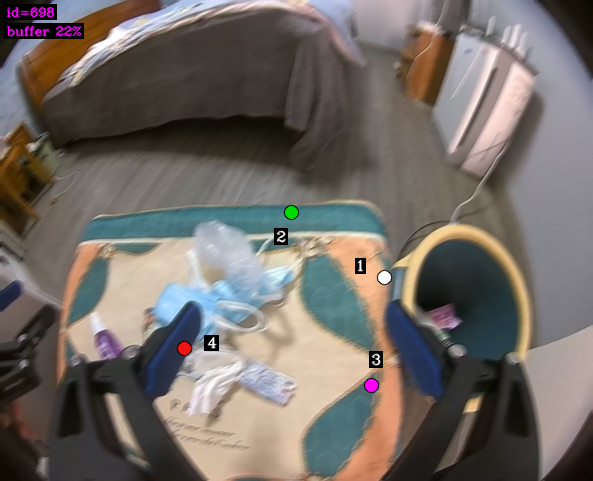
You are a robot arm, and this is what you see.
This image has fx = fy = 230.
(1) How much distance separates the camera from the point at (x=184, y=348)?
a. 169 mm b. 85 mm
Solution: b.
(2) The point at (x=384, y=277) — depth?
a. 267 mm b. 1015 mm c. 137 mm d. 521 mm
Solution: a.
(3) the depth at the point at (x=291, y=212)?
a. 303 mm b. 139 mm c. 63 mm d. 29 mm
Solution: a.
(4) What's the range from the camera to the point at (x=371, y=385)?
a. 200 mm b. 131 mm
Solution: a.
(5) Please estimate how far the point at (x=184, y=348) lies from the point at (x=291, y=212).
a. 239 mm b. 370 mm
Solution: a.
